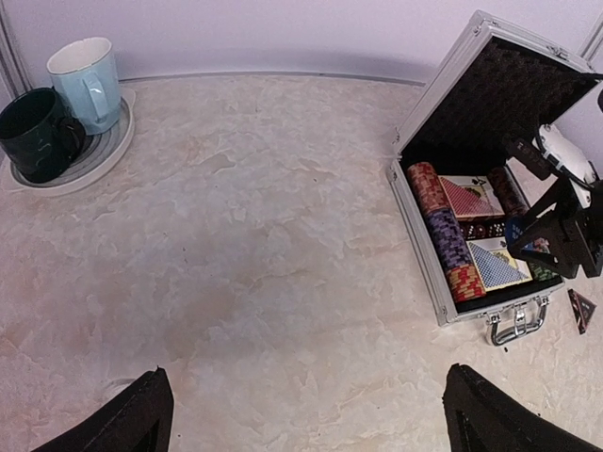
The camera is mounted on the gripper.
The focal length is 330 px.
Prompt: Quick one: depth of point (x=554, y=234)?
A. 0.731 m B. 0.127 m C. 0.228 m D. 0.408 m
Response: C

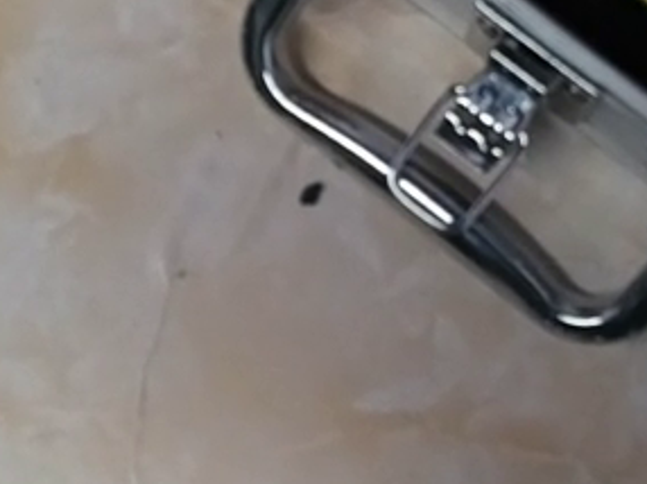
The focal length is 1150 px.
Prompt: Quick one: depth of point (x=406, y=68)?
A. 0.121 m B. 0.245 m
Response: B

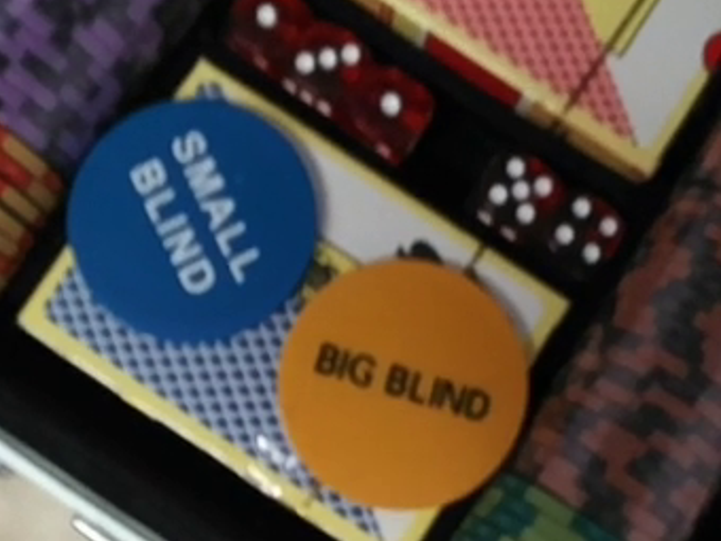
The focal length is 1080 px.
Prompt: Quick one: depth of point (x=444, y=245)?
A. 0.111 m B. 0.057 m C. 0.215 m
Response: C

